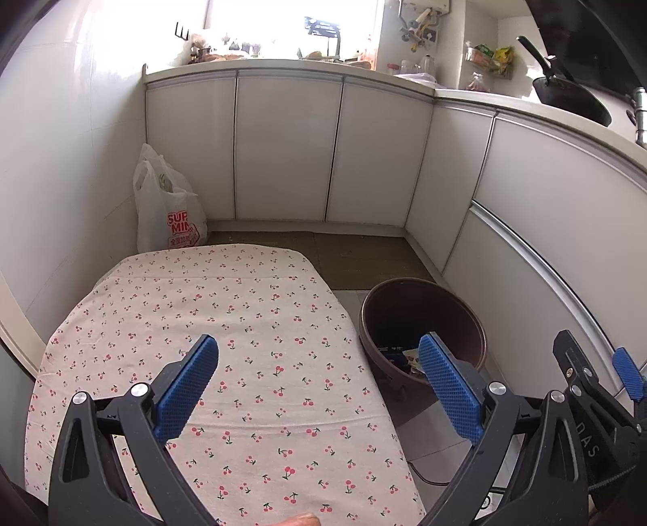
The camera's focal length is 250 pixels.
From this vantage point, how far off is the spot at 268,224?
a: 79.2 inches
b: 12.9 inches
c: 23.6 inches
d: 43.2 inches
d
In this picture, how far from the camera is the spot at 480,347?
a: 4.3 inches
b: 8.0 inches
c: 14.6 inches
c
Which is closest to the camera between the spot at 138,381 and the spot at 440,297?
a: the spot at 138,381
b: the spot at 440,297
a
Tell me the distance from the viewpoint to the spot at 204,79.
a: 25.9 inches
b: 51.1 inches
a
